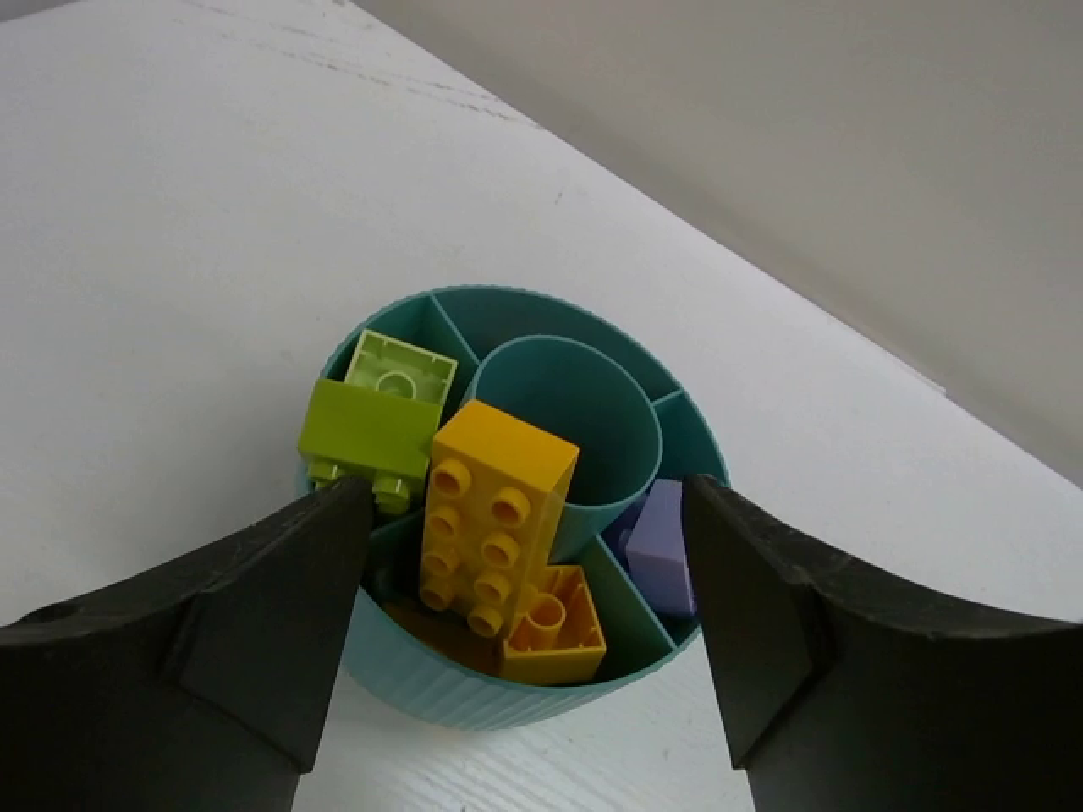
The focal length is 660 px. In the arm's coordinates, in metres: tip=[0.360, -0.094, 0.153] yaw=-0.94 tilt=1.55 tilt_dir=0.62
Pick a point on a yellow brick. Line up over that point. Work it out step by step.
Yellow brick: at (501, 472)
Going straight down, the gripper lands at: (520, 487)
Gap right in the image ≈ -0.005 m
Gap up in the image ≈ 0.001 m
Image right, in the arm's axes = (cos(yaw), sin(yaw)) = (cos(-0.94), sin(-0.94)) = (0.590, -0.808)
Image up, in the arm's axes = (-sin(yaw), cos(yaw)) = (0.808, 0.590)
Move = gap right × image right + gap up × image up = -0.005 × (0.590, -0.808) + 0.001 × (0.808, 0.590) = (-0.002, 0.005) m
Goal = tip + move = (0.360, -0.094) + (-0.002, 0.005) = (0.358, -0.089) m
Distance to move = √((-0.002)² + 0.005²) = 0.005 m
Lined up before the move (within 0.02 m)? 0.005 < 0.02, so yes
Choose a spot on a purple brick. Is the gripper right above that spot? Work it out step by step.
Purple brick: at (655, 542)
Going straight down, the gripper lands at: (520, 487)
Gap right in the image ≈ 0.058 m
Gap up in the image ≈ 0.016 m (as if seen from straight overhead; perspective puts the point's pixel below the landing spot)
Image right, in the arm's axes = (cos(yaw), sin(yaw)) = (cos(-0.94), sin(-0.94)) = (0.590, -0.808)
Image up, in the arm's axes = (-sin(yaw), cos(yaw)) = (0.808, 0.590)
Move = gap right × image right + gap up × image up = 0.058 × (0.590, -0.808) + 0.016 × (0.808, 0.590) = (0.047, -0.037) m
Goal = tip + move = (0.360, -0.094) + (0.047, -0.037) = (0.407, -0.131) m
Distance to move = √(0.047² + (-0.037)²) = 0.060 m
Lined up (within 0.02 m)? 0.060 ≥ 0.02, so no
